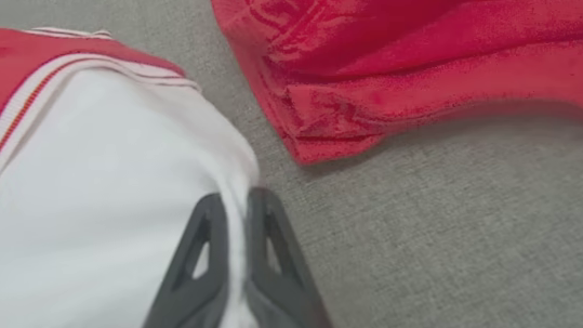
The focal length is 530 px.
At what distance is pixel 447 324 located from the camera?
0.138 meters

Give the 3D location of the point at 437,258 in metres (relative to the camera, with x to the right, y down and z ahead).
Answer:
(0.038, 0.025, 0.148)

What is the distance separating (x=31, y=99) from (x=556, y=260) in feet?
0.467

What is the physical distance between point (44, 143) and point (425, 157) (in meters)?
0.109

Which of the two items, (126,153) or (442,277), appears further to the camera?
(442,277)

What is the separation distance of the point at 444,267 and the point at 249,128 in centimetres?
8.0

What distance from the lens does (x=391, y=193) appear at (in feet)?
0.530

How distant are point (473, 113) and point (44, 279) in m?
0.122

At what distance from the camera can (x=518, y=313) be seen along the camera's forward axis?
13.7 cm

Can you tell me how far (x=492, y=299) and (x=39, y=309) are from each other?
4.31 inches

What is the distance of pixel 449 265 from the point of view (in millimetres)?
146

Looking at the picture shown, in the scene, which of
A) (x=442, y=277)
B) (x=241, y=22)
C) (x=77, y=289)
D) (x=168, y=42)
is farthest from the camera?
(x=168, y=42)

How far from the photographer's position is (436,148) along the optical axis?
0.546ft

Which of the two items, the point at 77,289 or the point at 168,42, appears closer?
the point at 77,289

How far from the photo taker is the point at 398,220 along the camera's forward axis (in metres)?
0.156

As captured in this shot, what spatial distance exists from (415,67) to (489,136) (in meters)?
0.031

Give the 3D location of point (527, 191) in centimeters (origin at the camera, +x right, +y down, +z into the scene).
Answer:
(6.4, 0.7, 15.3)

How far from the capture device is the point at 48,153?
0.131 meters

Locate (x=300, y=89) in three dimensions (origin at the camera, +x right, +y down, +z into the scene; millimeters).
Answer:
(2, -22, 155)

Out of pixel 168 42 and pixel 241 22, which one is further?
pixel 168 42

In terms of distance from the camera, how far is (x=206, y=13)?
23.8 cm

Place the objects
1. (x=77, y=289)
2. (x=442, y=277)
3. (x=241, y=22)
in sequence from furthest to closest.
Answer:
1. (x=241, y=22)
2. (x=442, y=277)
3. (x=77, y=289)

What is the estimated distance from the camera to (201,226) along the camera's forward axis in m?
0.090
